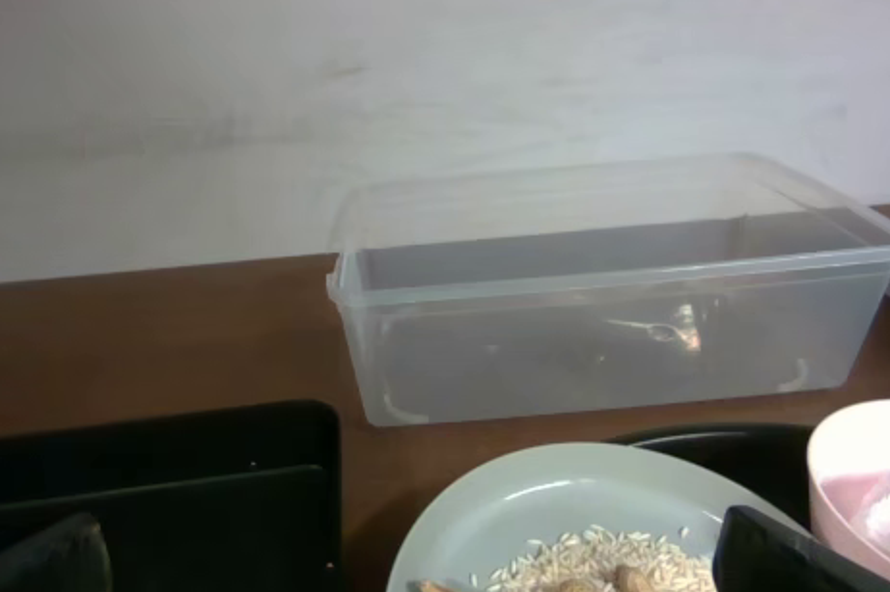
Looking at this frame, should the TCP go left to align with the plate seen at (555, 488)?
no

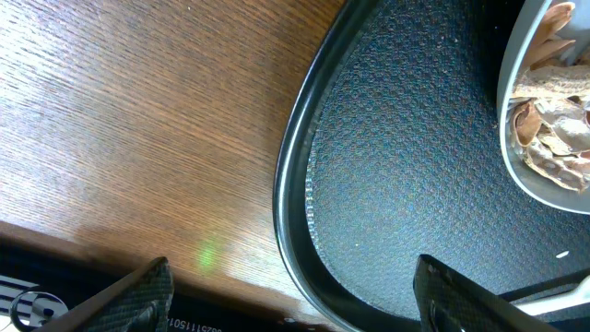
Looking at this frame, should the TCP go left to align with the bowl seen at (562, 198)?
no

